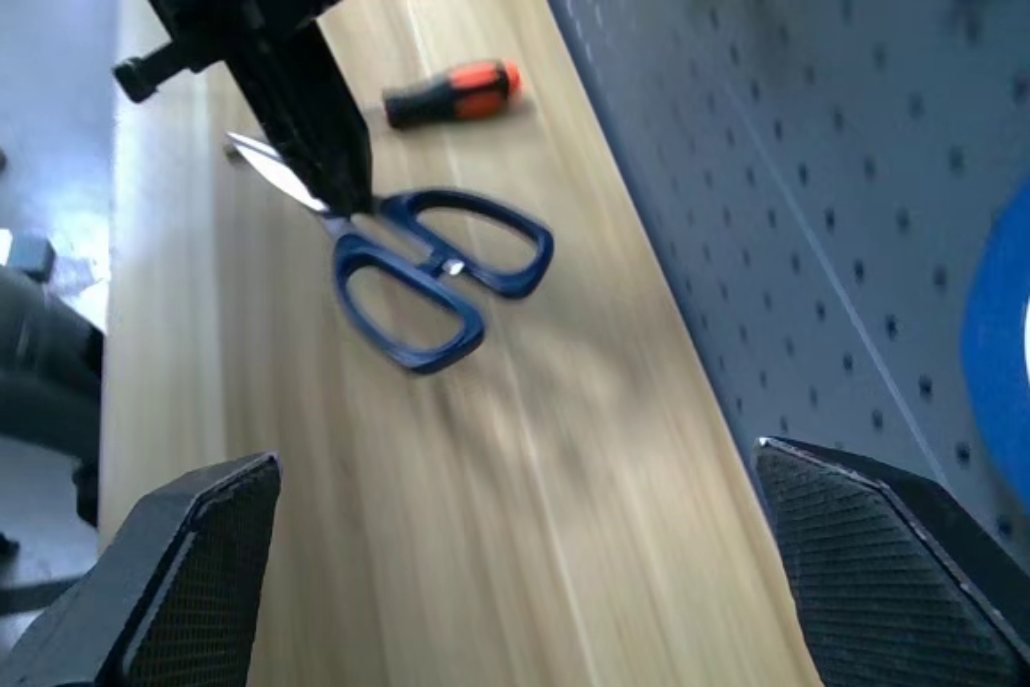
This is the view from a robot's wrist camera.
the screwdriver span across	3.2 cm
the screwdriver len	8.5 cm
